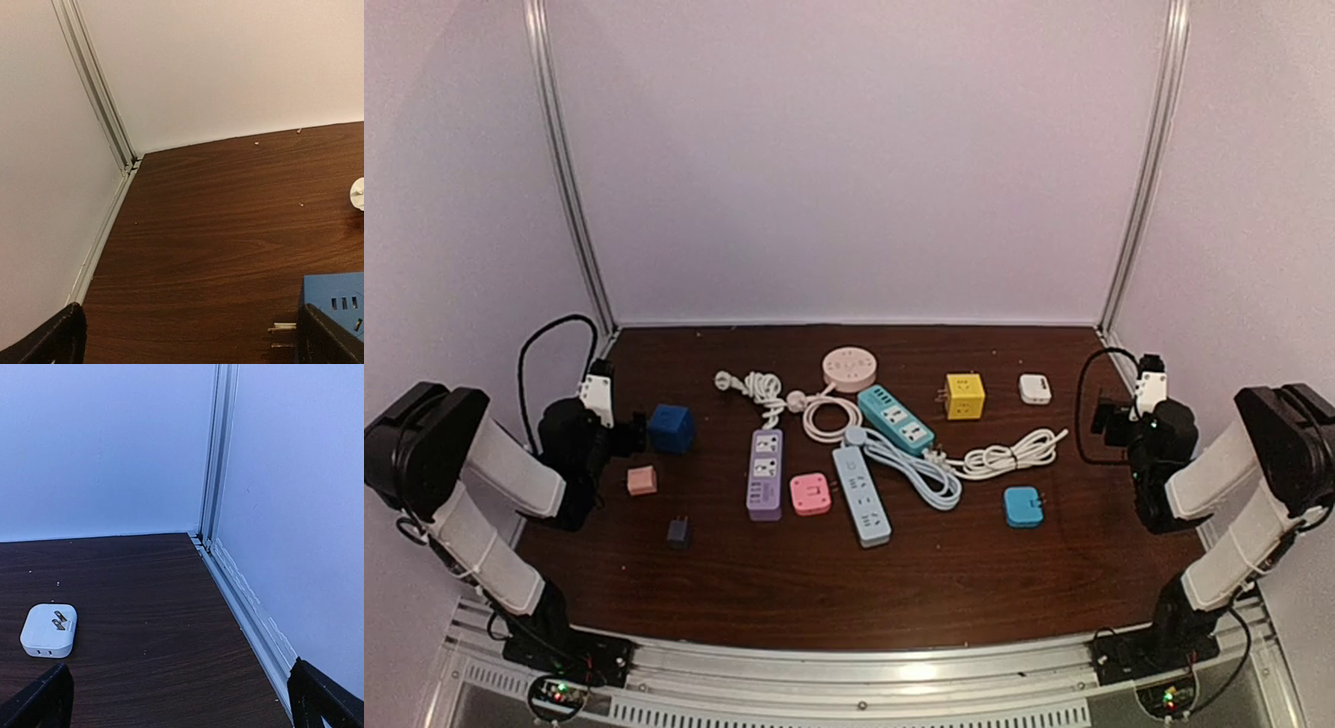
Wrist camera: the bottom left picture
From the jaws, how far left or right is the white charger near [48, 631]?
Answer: Left: 13.4 centimetres
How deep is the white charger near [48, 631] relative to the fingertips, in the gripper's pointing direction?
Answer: Roughly 11.4 centimetres
